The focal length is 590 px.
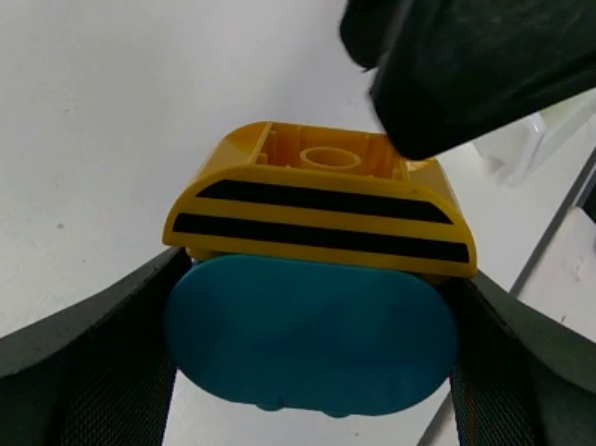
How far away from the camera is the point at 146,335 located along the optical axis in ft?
0.385

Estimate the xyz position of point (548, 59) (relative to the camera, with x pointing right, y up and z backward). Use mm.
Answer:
(33, 22, -75)

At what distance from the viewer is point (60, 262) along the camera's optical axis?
33.4 centimetres

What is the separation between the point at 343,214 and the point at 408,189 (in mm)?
13

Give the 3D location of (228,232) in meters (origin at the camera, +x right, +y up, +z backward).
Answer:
(-0.013, -0.002, -0.117)

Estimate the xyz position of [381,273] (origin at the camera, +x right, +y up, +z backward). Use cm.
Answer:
(1.6, -1.0, -11.3)

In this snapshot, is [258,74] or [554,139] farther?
[554,139]

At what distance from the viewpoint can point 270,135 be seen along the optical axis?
13.6 centimetres

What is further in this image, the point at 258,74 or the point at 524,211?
the point at 524,211

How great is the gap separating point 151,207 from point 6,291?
88 mm

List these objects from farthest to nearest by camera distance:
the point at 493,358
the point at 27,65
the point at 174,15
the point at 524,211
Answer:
the point at 524,211 → the point at 174,15 → the point at 27,65 → the point at 493,358

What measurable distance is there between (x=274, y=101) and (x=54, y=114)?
0.430 ft

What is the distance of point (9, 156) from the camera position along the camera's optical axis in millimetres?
324

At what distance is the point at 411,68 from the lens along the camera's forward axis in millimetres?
79

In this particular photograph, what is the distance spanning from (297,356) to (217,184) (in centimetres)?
3.8

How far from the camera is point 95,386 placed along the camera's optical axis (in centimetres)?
9.4

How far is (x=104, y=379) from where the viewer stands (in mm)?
97

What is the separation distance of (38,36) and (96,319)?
0.281m

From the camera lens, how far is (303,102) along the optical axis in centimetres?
38.7

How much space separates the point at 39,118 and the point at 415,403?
0.925ft

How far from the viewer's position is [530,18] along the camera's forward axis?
7.3cm

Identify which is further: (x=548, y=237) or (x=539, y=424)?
(x=548, y=237)

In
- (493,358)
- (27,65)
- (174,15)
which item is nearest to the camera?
(493,358)
